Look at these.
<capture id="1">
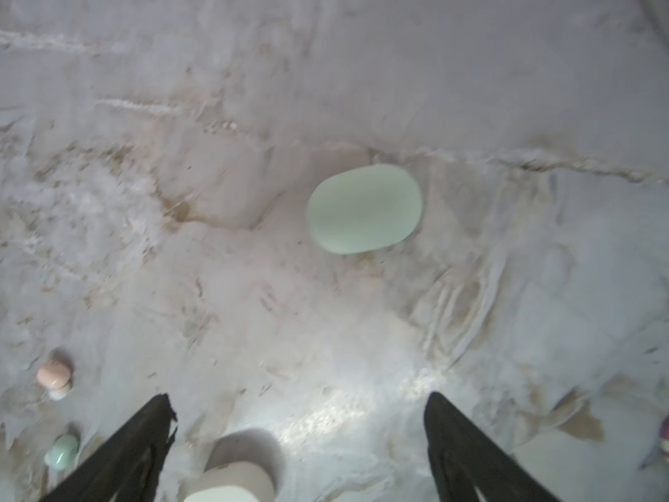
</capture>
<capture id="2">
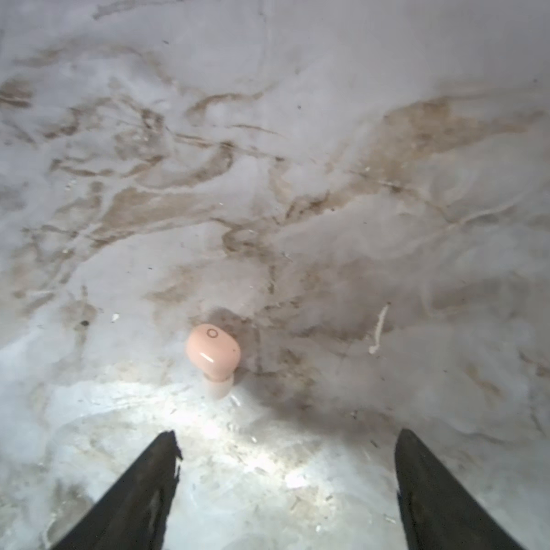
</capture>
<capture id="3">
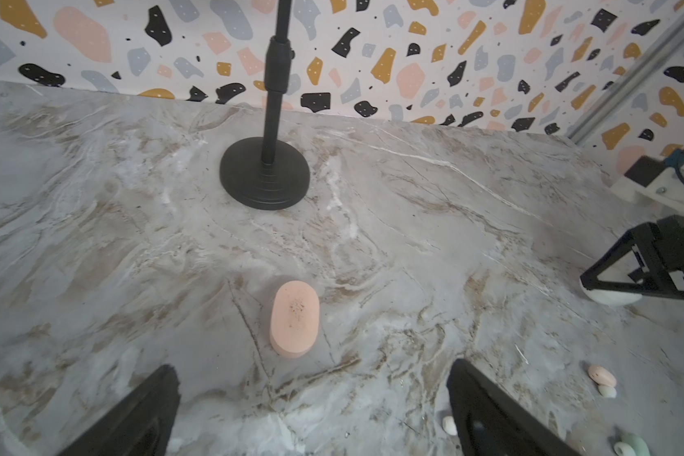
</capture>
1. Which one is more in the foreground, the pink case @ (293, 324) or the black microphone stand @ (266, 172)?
pink case
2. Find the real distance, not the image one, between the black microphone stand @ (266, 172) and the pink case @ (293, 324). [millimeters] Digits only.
180
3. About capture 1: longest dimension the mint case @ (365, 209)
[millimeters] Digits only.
60
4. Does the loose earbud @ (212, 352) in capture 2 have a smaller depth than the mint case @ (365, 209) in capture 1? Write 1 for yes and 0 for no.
1
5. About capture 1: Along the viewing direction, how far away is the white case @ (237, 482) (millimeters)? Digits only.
169
